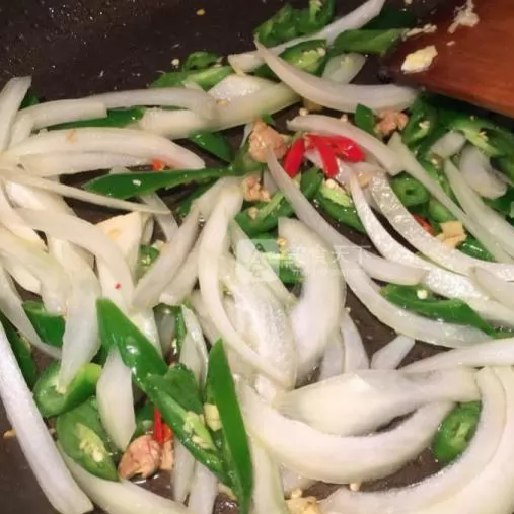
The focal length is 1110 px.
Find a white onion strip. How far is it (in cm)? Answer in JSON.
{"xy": [335, 447], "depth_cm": 37.7}
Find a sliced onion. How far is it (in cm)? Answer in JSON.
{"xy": [472, 498], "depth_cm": 37.0}
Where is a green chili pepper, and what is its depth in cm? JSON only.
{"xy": [229, 426], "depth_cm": 37.2}
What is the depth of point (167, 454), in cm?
38.5
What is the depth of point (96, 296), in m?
0.396
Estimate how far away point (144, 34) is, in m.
0.468
